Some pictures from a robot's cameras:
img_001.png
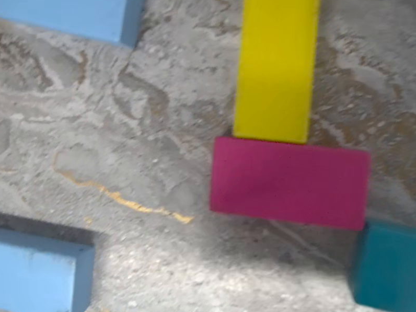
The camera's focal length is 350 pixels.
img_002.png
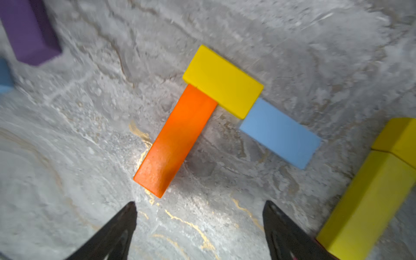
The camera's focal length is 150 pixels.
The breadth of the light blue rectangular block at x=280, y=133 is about 0.029 metres.
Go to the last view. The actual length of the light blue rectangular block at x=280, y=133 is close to 0.060 metres.
